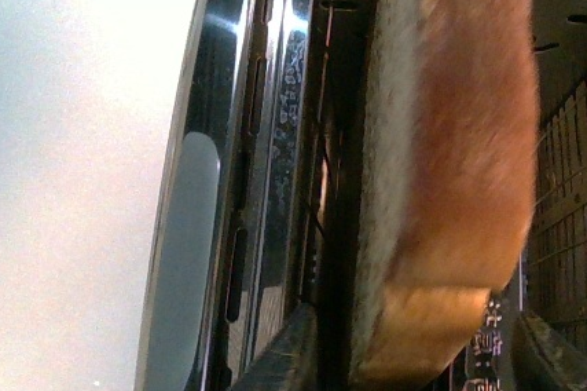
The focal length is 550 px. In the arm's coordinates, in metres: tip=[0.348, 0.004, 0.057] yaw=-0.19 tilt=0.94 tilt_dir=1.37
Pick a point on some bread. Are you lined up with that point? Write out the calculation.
Bread: at (444, 130)
Going straight down, the gripper lands at: (411, 325)
Error right in the picture ≈ -0.001 m
Error up in the picture ≈ 0.014 m
Picture right, in the arm's axes = (cos(yaw), sin(yaw)) = (cos(-0.19), sin(-0.19)) = (0.982, -0.189)
Picture up, in the arm's axes = (-sin(yaw), cos(yaw)) = (0.189, 0.982)
Move = error right × picture right + error up × picture up = -0.001 × (0.982, -0.189) + 0.014 × (0.189, 0.982) = (0.002, 0.014) m
New position = tip + move = (0.348, 0.004) + (0.002, 0.014) = (0.350, 0.018) m
Distance to move = √(0.002² + 0.014²) = 0.014 m
Lined up (within 0.02 m)? 0.014 < 0.02, so yes
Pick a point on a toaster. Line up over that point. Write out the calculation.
Toaster: at (205, 225)
Going straight down, the gripper lands at: (411, 325)
Error right in the picture ≈ -0.044 m
Error up in the picture ≈ 0.024 m
Picture right, in the arm's axes = (cos(yaw), sin(yaw)) = (cos(-0.19), sin(-0.19)) = (0.982, -0.189)
Picture up, in the arm's axes = (-sin(yaw), cos(yaw)) = (0.189, 0.982)
Move = error right × picture right + error up × picture up = -0.044 × (0.982, -0.189) + 0.024 × (0.189, 0.982) = (-0.039, 0.032) m
New position = tip + move = (0.348, 0.004) + (-0.039, 0.032) = (0.309, 0.036) m
Distance to move = √((-0.039)² + 0.032²) = 0.050 m
Lined up to begin with (within 0.02 m)? 0.050 ≥ 0.02, so no
